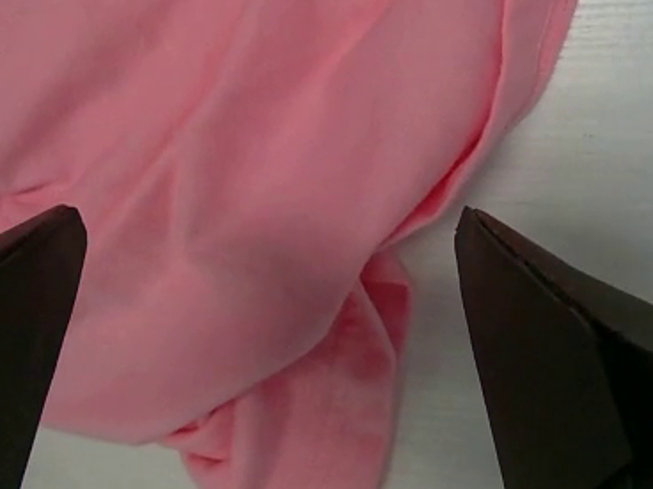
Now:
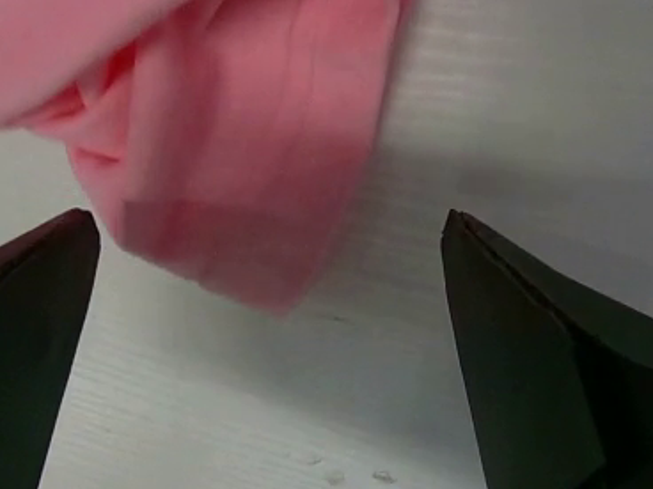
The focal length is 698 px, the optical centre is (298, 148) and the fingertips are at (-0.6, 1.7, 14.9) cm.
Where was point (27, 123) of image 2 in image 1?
[157, 439]
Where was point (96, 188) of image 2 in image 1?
[206, 483]
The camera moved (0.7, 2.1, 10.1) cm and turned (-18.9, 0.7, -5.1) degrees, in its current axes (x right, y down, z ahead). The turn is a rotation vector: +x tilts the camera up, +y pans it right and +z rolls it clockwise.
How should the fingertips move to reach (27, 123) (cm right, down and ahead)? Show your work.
Same point in image 1: (157, 439)
Lens distortion: small
With the camera's turn undone = (157, 439) rotated by (18.9, -0.7, 5.1) degrees = (145, 181)
Shift in x = 145 - 27 = 118 px
Pixels from centre = 145 - 298 = -153 px
Depth = (focal length × move right - pixels from centre × move ahead) / shift = (698 × 0.7 - (-153) × 10.1) / 118 = (488.6 - (-1545.3)) / 118 = 2033.9 / 118 = 17.2 cm
Right of the camera = (x - centre x) × depth / focal length = (27 - 298) × 17.2 / 698 = -6.7 cm
Down from the camera = (y - centre y) × depth / focal length = (123 - 148) × 17.2 / 698 = -0.6 cm
From the fingertips = (right, down, depth) - fingertips = (-6.7, -0.6, 17.2) - (-0.6, 1.7, 14.9) = (-6.1, -2.3, 2.3) cm
If I closed now, would that point be between the fingertips? no
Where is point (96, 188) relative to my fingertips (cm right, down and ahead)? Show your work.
Same point in image 1: (206, 483)
Lens distortion: small
With the camera's turn undone = (206, 483) rotated by (18.9, -0.7, 5.1) degrees = (189, 222)
Shift in x = 189 - 96 = 93 px
Pixels from centre = 189 - 298 = -109 px
Depth = (focal length × move right - pixels from centre × move ahead) / shift = (698 × 0.7 - (-109) × 10.1) / 93 = (488.6 - (-1100.9)) / 93 = 1589.5 / 93 = 17.1 cm
Right of the camera = (x - centre x) × depth / focal length = (96 - 298) × 17.1 / 698 = -4.9 cm
Down from the camera = (y - centre y) × depth / focal length = (188 - 148) × 17.1 / 698 = 1.0 cm
From the fingertips = (right, down, depth) - fingertips = (-4.9, 1.0, 17.1) - (-0.6, 1.7, 14.9) = (-4.3, -0.7, 2.2) cm
If I closed now, would that point be between the fingertips? no
